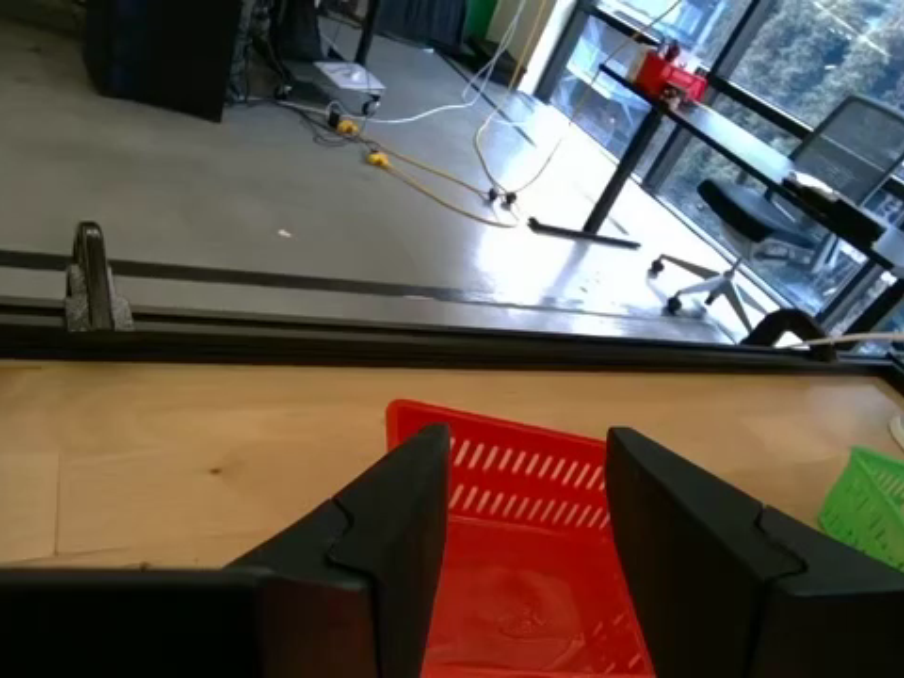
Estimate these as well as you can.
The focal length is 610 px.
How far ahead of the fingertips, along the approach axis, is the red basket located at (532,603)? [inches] 4.8in.
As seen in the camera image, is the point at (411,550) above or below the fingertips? Below.
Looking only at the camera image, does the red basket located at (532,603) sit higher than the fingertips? No.
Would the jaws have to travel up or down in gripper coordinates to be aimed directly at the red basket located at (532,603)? Down.
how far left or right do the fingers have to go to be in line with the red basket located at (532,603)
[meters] Right by 0.018m.
